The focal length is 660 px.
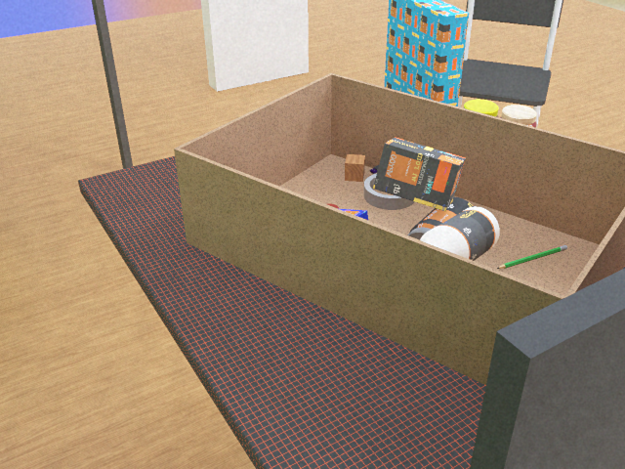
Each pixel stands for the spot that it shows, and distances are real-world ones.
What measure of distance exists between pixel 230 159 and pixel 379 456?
1.834 feet

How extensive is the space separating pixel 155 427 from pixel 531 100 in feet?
6.41

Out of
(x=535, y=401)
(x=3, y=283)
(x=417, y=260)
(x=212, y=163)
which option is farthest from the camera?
(x=3, y=283)

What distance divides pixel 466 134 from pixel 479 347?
1.499 feet

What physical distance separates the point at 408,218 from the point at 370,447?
488mm

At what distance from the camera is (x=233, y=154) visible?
1.10 meters

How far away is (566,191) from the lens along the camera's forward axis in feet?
3.49

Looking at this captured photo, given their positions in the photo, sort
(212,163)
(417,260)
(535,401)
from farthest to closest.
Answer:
(212,163)
(417,260)
(535,401)

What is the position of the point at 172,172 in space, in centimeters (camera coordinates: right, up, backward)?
(-27.0, 12.0, -129.0)

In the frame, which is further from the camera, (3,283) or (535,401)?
(3,283)

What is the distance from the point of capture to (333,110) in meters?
1.29

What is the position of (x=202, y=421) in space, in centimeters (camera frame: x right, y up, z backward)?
(-31.8, -54.2, -193.7)

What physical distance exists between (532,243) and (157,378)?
4.531ft

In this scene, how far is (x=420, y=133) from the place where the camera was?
1.19m

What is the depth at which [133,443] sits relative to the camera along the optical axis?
1.88m

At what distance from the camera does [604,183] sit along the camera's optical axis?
40.06 inches

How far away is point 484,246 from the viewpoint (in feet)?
2.99

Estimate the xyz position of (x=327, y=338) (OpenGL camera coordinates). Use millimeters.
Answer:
(21, -141, -898)

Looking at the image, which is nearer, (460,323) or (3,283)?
(460,323)

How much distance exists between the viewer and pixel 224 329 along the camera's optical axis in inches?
36.02

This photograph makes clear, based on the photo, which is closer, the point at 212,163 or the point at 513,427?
the point at 513,427

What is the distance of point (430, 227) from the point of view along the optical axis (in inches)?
38.64

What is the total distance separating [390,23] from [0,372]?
1.62 m
